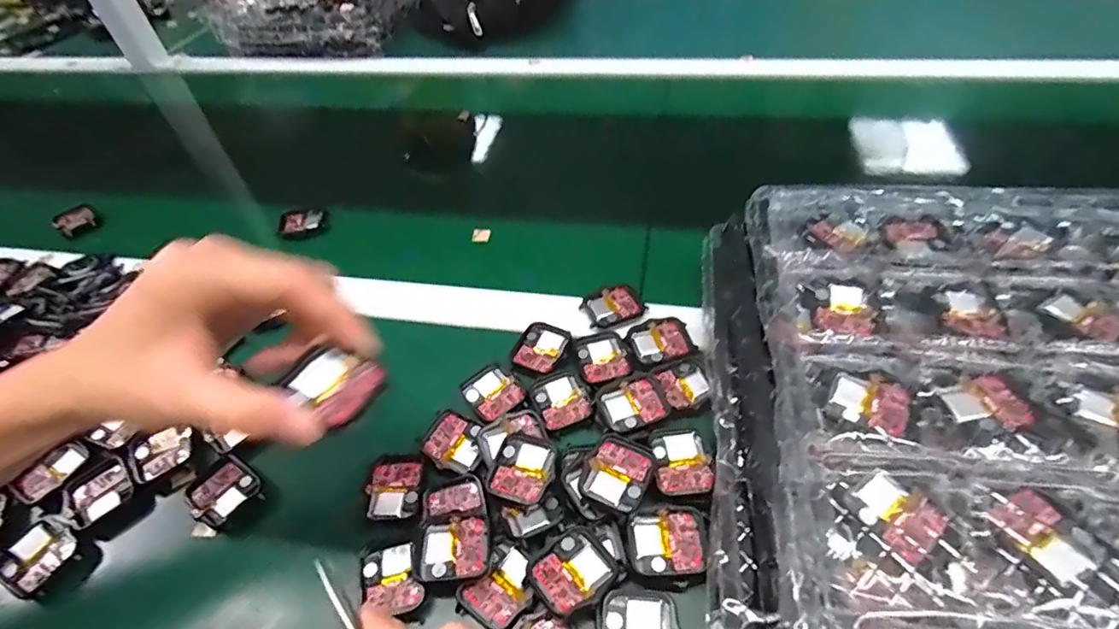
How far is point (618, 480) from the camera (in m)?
0.312
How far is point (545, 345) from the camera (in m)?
0.400
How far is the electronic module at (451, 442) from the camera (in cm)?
35.3
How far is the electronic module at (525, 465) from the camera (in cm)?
33.4
